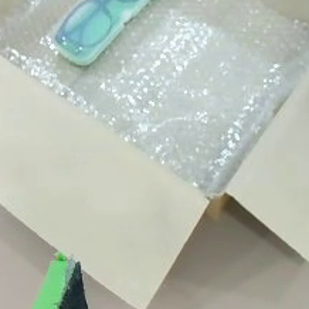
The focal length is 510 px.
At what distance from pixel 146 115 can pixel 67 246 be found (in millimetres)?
163

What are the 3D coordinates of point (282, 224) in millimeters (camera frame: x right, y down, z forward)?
(109, 61, 428)

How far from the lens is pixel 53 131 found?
47.1 cm

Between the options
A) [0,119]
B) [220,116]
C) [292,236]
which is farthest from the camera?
[220,116]

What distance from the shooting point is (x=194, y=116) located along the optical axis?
0.541m

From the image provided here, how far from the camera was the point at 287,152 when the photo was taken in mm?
434

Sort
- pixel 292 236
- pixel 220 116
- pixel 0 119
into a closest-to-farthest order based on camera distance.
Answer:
pixel 292 236 < pixel 0 119 < pixel 220 116

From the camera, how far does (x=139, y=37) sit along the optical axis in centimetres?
58.2

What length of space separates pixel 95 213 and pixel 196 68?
204mm

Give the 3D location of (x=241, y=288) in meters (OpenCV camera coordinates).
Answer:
(0.084, 0.132, 0.489)

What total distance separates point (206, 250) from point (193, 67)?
20.0 cm

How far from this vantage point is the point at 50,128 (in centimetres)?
47.2

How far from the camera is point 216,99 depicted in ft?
1.793

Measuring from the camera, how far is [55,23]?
599mm

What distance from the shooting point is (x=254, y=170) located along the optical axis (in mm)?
424

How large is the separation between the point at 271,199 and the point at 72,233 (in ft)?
0.605

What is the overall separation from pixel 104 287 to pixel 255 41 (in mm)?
316

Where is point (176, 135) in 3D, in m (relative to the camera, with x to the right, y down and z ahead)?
(0.023, -0.020, 0.536)

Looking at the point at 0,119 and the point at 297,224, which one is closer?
the point at 297,224

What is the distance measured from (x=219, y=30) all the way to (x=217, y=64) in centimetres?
4.6

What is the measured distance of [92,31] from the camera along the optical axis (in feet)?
1.848

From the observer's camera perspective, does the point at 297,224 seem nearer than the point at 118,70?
Yes
